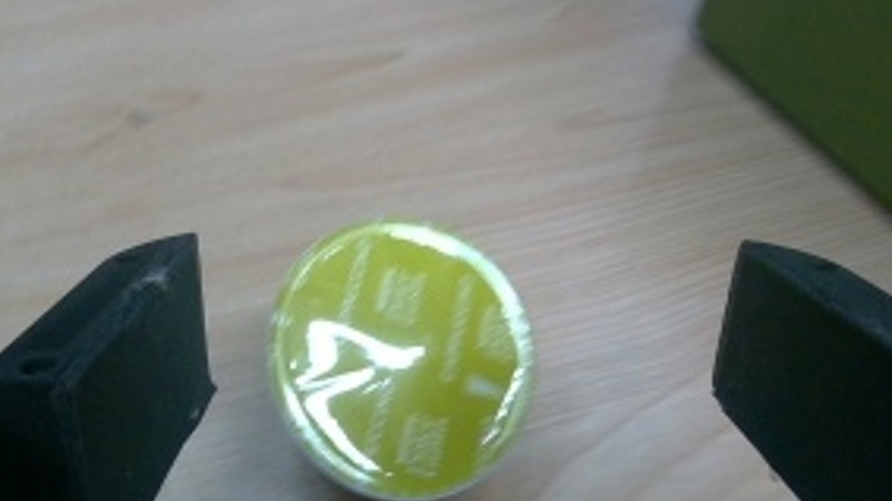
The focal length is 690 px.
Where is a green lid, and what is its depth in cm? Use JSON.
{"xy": [401, 357], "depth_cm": 12.9}
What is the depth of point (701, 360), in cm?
16.8
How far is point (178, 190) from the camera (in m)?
0.200
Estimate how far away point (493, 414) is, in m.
0.126
